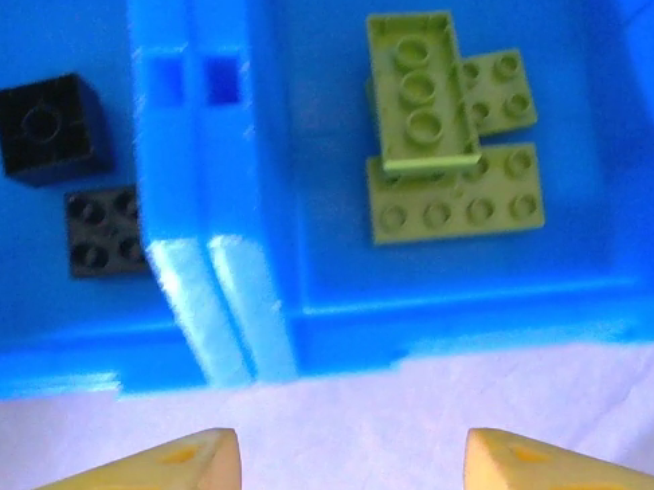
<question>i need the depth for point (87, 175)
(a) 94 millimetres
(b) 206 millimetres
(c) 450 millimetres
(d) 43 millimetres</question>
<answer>b</answer>
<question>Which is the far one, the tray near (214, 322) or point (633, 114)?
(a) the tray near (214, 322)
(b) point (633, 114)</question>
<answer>b</answer>
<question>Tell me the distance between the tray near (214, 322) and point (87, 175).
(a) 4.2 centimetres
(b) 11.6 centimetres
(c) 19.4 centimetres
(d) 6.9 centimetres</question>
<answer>b</answer>
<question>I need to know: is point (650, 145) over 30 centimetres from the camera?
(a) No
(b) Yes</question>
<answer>a</answer>
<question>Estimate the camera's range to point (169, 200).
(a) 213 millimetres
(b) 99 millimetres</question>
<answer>b</answer>
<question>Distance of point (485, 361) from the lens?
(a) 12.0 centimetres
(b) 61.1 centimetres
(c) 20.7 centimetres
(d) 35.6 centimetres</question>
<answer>c</answer>
